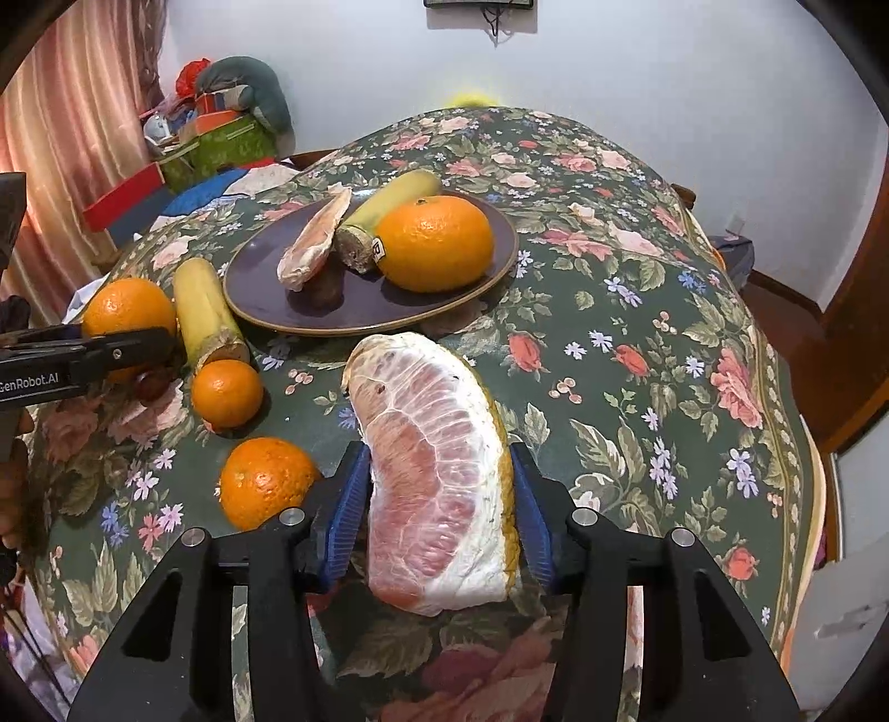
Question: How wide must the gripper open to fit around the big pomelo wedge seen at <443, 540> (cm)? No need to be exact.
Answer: Approx. 4 cm

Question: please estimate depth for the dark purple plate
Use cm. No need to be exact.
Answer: Approx. 18 cm

